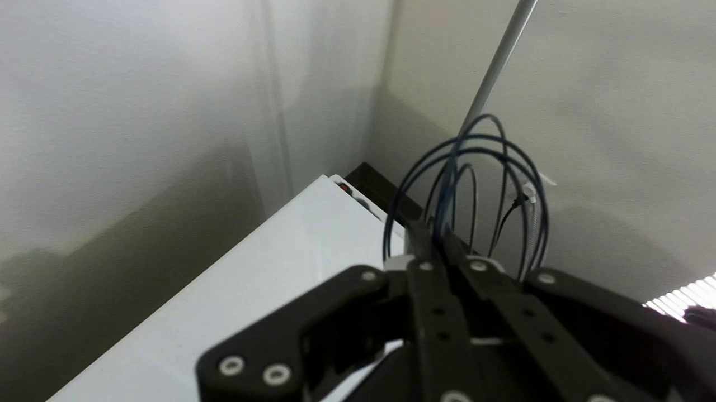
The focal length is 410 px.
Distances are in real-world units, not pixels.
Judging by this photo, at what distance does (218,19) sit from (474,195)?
2.326 feet

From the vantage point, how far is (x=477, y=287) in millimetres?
116

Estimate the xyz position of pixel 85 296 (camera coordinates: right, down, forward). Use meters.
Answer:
(-0.476, 0.165, 0.718)

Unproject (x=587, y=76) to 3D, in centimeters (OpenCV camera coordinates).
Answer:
(37.4, -20.7, 67.0)

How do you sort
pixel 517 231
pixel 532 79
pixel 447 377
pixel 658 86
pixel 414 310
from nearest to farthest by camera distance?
1. pixel 447 377
2. pixel 414 310
3. pixel 658 86
4. pixel 532 79
5. pixel 517 231

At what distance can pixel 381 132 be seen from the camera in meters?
1.172

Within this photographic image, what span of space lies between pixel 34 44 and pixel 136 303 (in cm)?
59.0

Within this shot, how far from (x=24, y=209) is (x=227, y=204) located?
37.8 centimetres

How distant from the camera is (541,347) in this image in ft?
0.279

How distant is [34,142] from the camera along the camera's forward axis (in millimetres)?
476

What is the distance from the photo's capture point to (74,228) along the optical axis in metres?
0.601

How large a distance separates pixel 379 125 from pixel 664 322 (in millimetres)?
1090

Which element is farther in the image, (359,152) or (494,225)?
(359,152)

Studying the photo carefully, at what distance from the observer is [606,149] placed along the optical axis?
721 millimetres

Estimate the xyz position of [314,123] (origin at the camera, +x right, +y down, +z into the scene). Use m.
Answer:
(-0.099, -0.181, 0.927)

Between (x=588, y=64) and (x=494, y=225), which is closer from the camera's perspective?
(x=588, y=64)

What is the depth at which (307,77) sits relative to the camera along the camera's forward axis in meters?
0.795

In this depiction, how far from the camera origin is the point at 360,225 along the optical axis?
58.2 cm

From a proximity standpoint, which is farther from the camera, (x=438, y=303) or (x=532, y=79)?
(x=532, y=79)

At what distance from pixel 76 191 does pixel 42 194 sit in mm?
41

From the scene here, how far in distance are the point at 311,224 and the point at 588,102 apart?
0.510m

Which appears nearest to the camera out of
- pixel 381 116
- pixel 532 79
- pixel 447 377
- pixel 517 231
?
pixel 447 377

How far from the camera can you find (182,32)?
527mm
